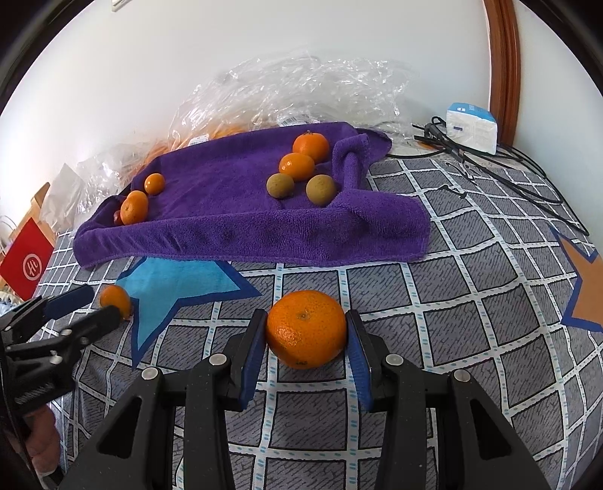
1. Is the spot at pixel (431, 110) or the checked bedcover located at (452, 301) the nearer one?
the checked bedcover located at (452, 301)
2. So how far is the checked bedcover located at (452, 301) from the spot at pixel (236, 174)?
10.4 inches
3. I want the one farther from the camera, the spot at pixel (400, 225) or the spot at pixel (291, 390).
the spot at pixel (400, 225)
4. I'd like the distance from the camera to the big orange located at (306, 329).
3.9 inches
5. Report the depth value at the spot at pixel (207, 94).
12.7 inches
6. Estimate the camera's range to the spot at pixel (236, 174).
10.6 inches
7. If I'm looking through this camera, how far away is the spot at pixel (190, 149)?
12.3 inches
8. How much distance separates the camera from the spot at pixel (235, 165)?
11.4 inches
